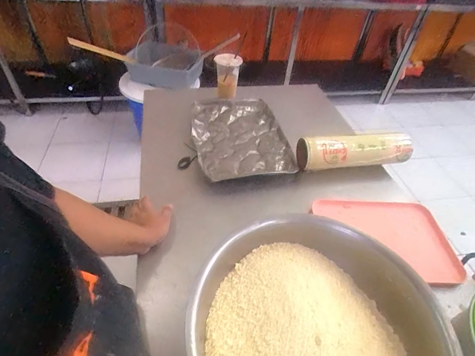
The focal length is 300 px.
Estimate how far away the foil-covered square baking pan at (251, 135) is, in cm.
92.4
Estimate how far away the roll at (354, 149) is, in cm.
84.7
